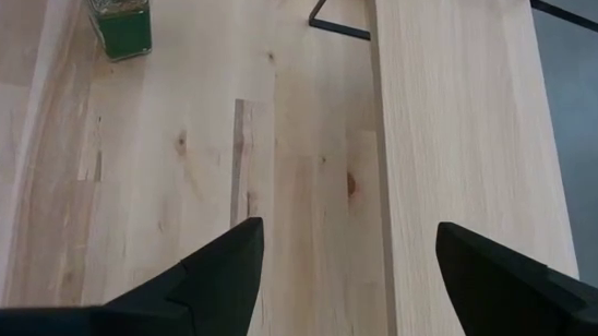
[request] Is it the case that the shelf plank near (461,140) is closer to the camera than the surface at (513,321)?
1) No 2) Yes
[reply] 1
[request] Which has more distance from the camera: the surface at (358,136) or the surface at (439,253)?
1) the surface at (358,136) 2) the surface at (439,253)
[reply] 1
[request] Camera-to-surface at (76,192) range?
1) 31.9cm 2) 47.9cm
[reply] 1
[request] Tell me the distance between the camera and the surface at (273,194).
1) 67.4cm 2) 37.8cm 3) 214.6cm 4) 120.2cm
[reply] 2
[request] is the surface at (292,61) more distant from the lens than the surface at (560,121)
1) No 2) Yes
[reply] 1
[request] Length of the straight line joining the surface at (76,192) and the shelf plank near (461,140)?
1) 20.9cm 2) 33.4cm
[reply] 2
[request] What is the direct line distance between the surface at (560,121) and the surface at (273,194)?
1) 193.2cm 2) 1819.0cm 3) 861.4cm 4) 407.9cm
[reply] 1
